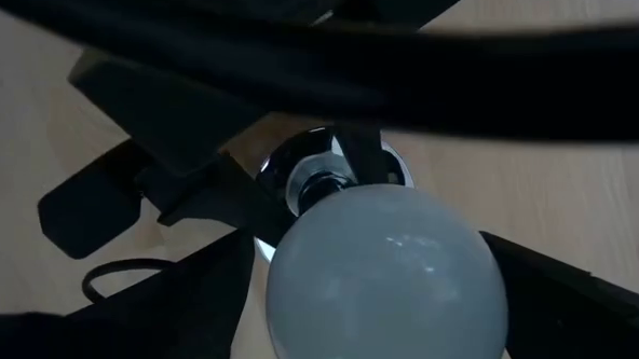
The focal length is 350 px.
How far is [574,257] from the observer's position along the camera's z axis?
23.0 centimetres

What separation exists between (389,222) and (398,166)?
0.134 metres

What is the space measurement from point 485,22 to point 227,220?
189mm

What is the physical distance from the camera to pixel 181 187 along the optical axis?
143 millimetres

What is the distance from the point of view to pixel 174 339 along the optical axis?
0.064 m

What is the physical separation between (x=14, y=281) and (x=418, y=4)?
0.879 feet

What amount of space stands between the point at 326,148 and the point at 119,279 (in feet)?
0.497

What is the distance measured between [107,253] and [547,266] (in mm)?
228

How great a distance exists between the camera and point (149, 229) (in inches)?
8.44

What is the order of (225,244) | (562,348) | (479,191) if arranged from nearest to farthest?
(562,348) → (225,244) → (479,191)

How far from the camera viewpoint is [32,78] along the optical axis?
0.663 ft

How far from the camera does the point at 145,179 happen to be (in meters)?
0.139

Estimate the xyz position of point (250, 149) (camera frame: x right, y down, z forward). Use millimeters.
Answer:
(-41, -18, 212)

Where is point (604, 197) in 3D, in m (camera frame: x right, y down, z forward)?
(0.190, 0.012, 0.226)

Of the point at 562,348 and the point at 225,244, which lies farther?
the point at 225,244

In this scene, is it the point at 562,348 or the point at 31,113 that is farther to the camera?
the point at 31,113

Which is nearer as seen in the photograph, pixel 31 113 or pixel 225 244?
pixel 225 244

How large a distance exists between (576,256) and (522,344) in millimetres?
196

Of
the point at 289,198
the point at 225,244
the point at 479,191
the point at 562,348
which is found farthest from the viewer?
the point at 479,191

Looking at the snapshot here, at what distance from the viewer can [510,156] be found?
220 mm

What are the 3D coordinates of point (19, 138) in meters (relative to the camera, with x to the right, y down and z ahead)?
(-0.173, -0.024, 0.205)

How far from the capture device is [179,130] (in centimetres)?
8.7

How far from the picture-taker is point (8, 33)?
199 millimetres
